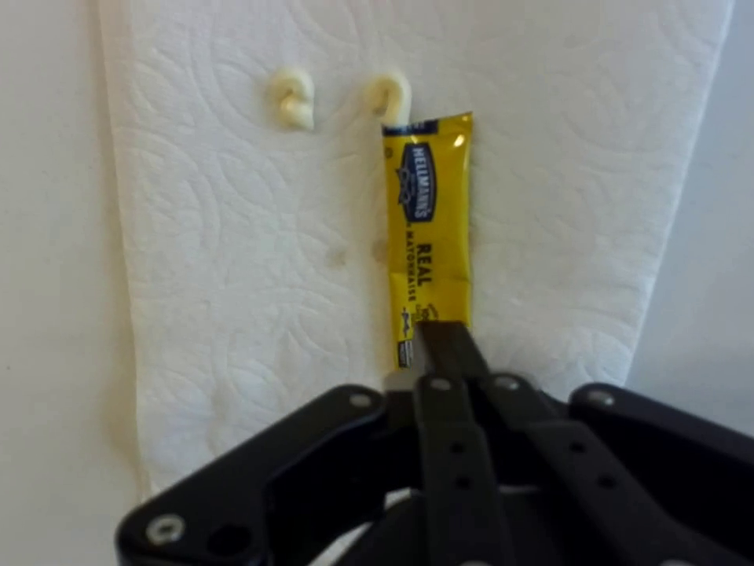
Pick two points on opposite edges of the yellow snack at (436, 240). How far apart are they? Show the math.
True size ~ 2.7 cm
Opposite edges: (387, 242), (469, 239)
Size in the image = sqrt((469 - 387)**2 + (242 - 239)**2) = 82 px
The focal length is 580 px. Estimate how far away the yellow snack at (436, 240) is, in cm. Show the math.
Distance from the camera = focal length * true size / size in the image = 580 * 2.7 / 82 = 19.1 cm
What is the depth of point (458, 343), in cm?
15.0
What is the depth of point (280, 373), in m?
0.22
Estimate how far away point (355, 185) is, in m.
0.19
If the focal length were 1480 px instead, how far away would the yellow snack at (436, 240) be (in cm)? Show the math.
Distance from the camera = focal length * true size / size in the image = 1480 * 2.7 / 82 = 48.7 cm
